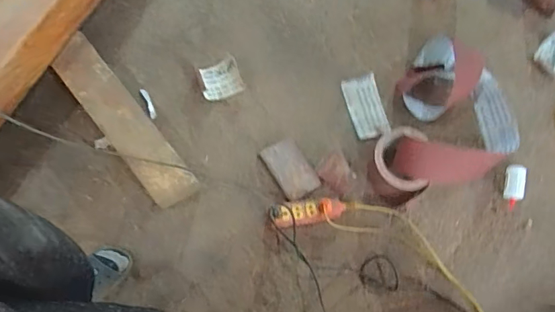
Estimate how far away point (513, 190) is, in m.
1.285
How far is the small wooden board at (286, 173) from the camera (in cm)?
129.9
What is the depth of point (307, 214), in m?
1.239
